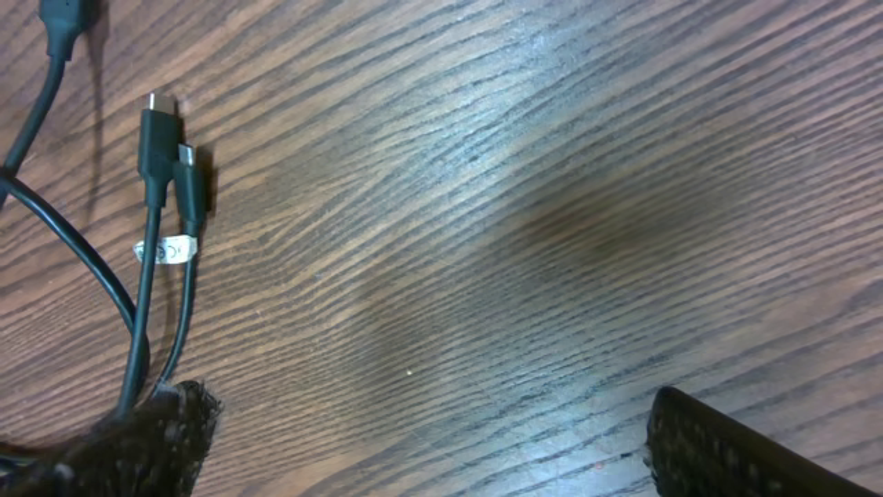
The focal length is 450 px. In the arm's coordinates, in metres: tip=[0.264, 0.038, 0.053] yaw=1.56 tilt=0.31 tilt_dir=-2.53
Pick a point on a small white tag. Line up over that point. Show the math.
Small white tag: pixel (175, 247)
Where the gripper would land: (472, 315)
Gap right in the picture ~ -0.115 m
Gap up in the picture ~ 0.020 m
Picture right, in the arm's axes = (cos(yaw), sin(yaw)) = (cos(1.56), sin(1.56)) = (0.011, 1.000)
Picture up, in the arm's axes = (-sin(yaw), cos(yaw)) = (-1.000, 0.011)
Move = gap right * picture right + gap up * picture up = -0.115 * (0.011, 1.000) + 0.020 * (-1.000, 0.011) = (-0.021, -0.115) m
Goal = tip + move = (0.264, 0.038) + (-0.021, -0.115) = (0.243, -0.077) m
Distance to move = sqrt((-0.021)**2 + (-0.115)**2) = 0.117 m
Lined up before the move (within 0.02 m)? 0.117 >= 0.02, so no
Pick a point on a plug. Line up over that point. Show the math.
Plug: pixel (62, 22)
Where the gripper would land: (472, 315)
Gap right in the picture ~ -0.150 m
Gap up in the picture ~ 0.102 m
Picture right, in the arm's axes = (cos(yaw), sin(yaw)) = (cos(1.56), sin(1.56)) = (0.011, 1.000)
Picture up, in the arm's axes = (-sin(yaw), cos(yaw)) = (-1.000, 0.011)
Move = gap right * picture right + gap up * picture up = -0.150 * (0.011, 1.000) + 0.102 * (-1.000, 0.011) = (-0.104, -0.149) m
Goal = tip + move = (0.264, 0.038) + (-0.104, -0.149) = (0.160, -0.111) m
Distance to move = sqrt((-0.104)**2 + (-0.149)**2) = 0.182 m
Lined up before the move (within 0.02 m)? 0.182 >= 0.02, so no
